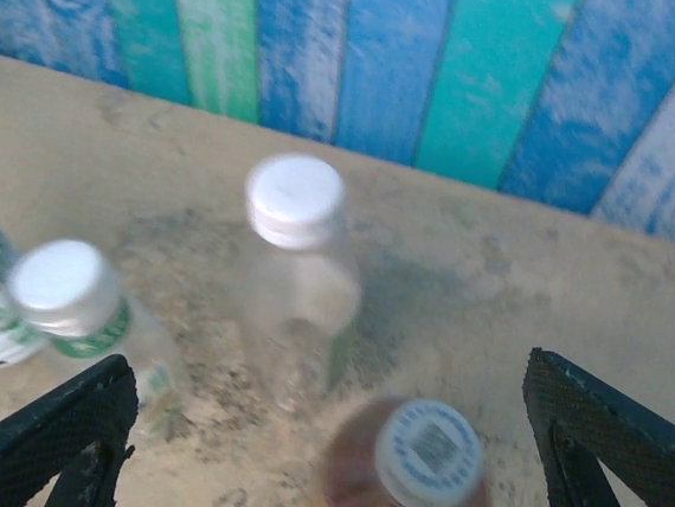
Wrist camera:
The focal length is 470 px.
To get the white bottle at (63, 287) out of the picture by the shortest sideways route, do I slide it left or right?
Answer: Left.
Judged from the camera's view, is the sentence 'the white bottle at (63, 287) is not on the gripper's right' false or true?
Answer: True.
